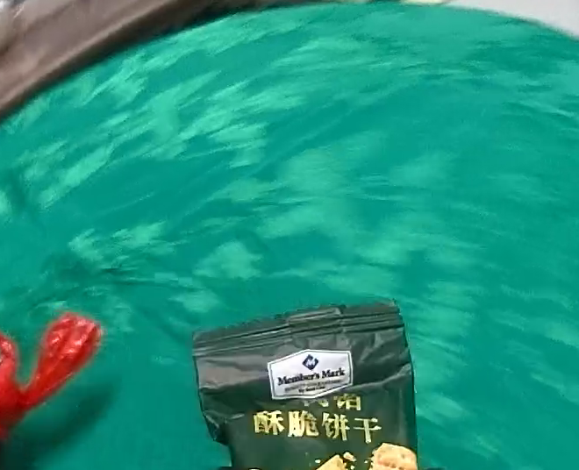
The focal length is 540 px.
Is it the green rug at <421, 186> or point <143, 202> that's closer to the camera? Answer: the green rug at <421, 186>
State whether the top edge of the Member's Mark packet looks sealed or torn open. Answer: Sealed
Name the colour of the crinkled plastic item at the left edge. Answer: The crinkled plastic item is red.
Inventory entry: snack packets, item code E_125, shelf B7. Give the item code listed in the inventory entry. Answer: E_125
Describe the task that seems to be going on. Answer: The camera seems to be approaching a snack packet on a green surface, perhaps to pick it up.
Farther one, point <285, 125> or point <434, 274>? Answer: point <285, 125>
